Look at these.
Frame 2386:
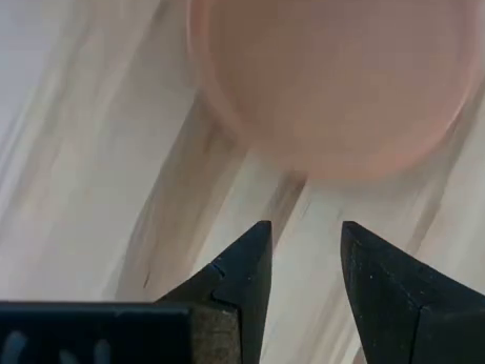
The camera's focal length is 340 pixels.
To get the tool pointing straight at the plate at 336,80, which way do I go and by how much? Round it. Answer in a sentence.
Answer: Move the gripper 0.03 meters to the right and 0.04 meters up.
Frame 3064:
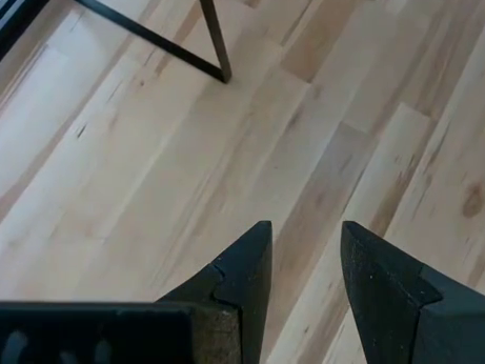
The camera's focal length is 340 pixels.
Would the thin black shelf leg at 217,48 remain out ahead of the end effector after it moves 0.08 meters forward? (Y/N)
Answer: Y.
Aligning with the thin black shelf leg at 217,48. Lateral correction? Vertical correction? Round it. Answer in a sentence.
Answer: Move the gripper 0.06 meters to the left and 0.06 meters up.
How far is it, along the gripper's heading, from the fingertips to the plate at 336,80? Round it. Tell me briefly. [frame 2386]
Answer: About 0.14 meters along the axis.
